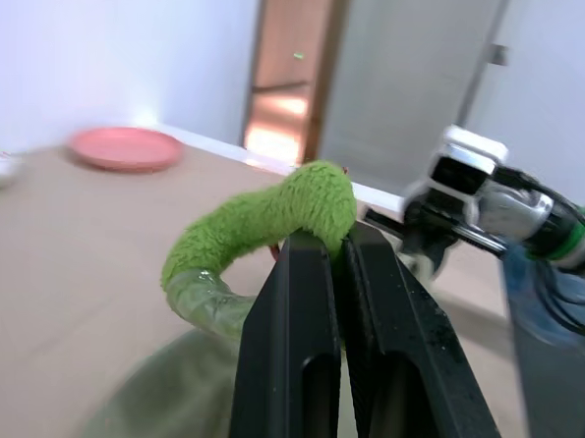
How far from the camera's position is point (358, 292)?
68 mm

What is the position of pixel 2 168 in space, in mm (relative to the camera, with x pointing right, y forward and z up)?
(-390, 514, 68)

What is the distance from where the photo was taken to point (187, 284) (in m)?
0.119

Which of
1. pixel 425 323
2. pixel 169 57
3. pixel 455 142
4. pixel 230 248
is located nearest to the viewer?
pixel 425 323

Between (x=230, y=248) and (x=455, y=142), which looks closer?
(x=230, y=248)

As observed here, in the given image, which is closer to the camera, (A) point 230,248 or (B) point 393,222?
(A) point 230,248

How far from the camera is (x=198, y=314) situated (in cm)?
11.5

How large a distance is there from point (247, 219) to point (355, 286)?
0.167 feet

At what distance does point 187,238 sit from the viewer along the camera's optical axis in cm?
12.4

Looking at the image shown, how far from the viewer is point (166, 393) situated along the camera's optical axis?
266 mm

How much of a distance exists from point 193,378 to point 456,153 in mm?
255

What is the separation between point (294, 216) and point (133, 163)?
0.641 metres

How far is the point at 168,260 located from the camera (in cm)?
12.5

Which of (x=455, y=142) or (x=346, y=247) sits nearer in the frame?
(x=346, y=247)

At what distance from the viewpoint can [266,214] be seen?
4.15 inches

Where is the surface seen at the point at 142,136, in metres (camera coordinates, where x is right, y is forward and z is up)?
(-0.305, 0.781, 0.169)

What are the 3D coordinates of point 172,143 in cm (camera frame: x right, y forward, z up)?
(-24.1, 77.6, 15.1)

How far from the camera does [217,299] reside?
11.6 centimetres

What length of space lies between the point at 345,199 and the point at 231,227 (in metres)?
0.043

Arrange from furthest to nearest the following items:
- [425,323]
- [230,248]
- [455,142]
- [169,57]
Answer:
[169,57] > [455,142] > [230,248] > [425,323]

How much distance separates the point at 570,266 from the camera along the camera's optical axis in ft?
1.193

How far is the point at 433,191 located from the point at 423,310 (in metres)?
0.264

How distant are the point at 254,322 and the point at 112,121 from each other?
2.768ft
